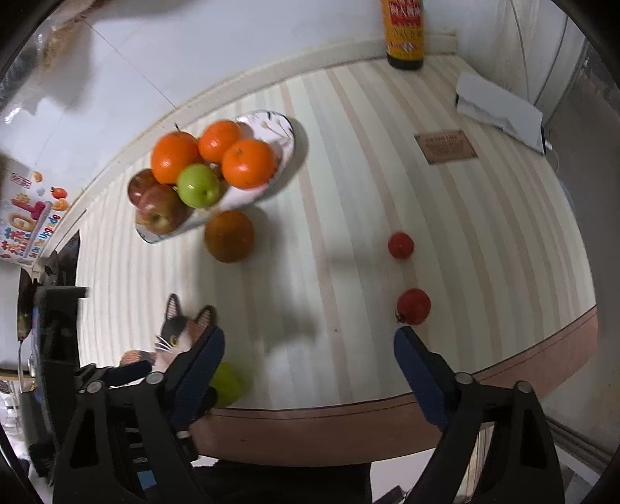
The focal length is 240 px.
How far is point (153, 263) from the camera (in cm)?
31.2
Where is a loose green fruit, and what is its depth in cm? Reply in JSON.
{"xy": [229, 383], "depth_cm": 20.6}
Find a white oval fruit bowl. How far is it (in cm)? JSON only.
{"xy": [285, 133], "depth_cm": 26.8}
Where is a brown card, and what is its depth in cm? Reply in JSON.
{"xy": [445, 146], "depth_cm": 23.2}
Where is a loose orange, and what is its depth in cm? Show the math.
Pixel: (229, 236)
Edges: (229, 211), (229, 263)
Span in the image = 263 - 211 = 52 px
Actual span ≈ 5.3 cm
Distance from the camera = focal length · actual span / span in the image = 240 · 5.3 / 52 = 24.5 cm
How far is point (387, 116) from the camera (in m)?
0.26
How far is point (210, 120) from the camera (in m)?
0.35
